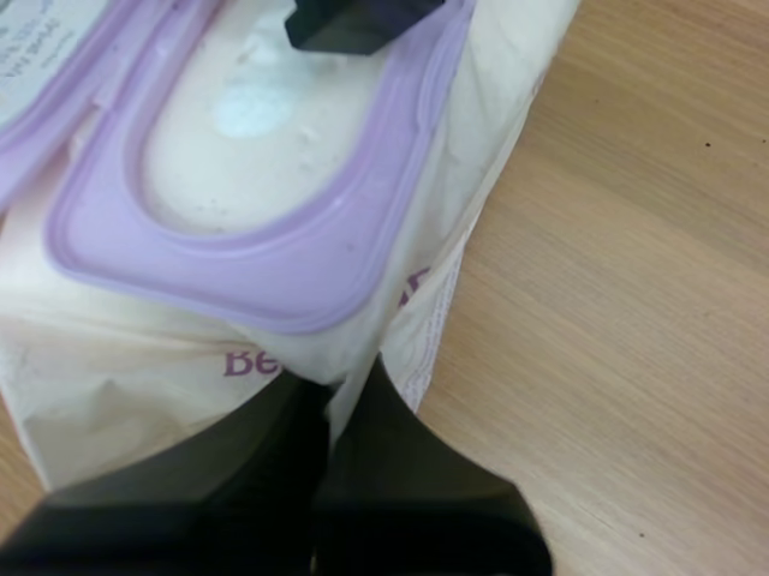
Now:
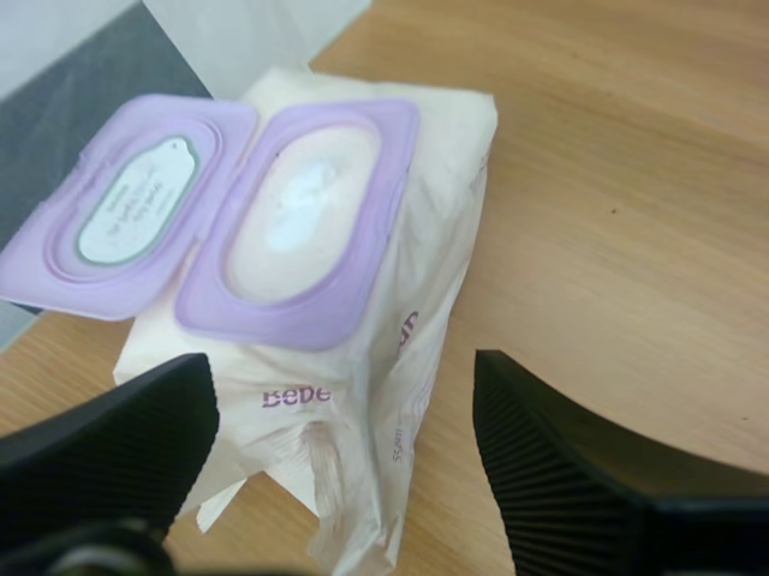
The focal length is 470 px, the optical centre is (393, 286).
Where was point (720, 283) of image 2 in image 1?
out of view
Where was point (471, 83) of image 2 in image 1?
out of view
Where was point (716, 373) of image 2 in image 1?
out of view
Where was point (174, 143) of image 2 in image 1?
out of view
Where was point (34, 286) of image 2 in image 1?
out of view
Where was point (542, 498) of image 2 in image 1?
on the gripper
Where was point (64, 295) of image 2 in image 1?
out of view
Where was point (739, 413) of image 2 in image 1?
out of view
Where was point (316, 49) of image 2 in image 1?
out of view
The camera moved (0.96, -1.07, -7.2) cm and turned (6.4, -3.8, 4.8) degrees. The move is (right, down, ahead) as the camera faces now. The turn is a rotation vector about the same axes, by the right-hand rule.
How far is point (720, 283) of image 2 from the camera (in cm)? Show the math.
In image 1: out of view, so can't triangulate
Depth ≈ 22.4 cm
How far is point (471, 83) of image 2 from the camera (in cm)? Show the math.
In image 1: out of view, so can't triangulate
Depth ≈ 30.5 cm
